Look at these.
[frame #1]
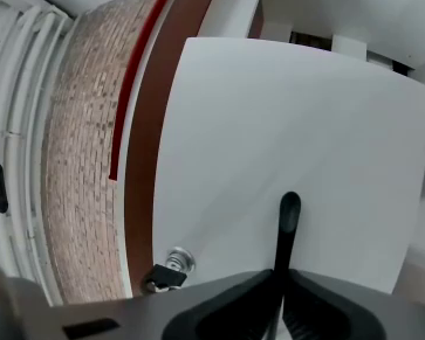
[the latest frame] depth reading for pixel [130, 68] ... 194 mm.
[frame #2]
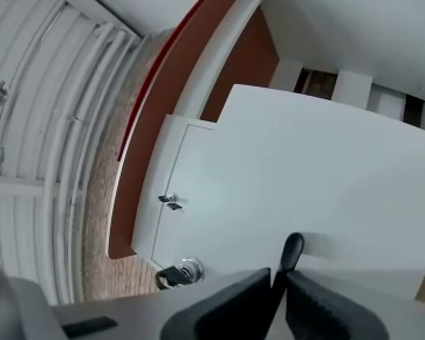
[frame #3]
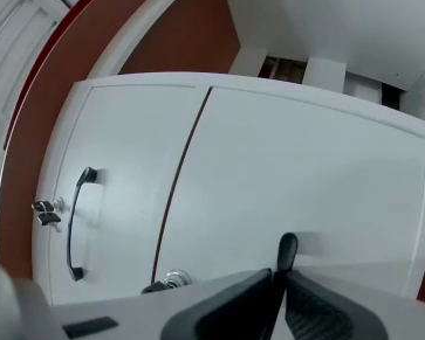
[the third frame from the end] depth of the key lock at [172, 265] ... 122 mm.
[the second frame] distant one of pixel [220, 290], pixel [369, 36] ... Pixel [369, 36].
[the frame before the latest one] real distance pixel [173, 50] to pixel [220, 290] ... 443 mm.
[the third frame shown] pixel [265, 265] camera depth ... 96 mm.
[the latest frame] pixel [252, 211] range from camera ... 106 mm.
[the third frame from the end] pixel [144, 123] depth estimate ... 215 mm.
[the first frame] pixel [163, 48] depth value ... 207 mm.
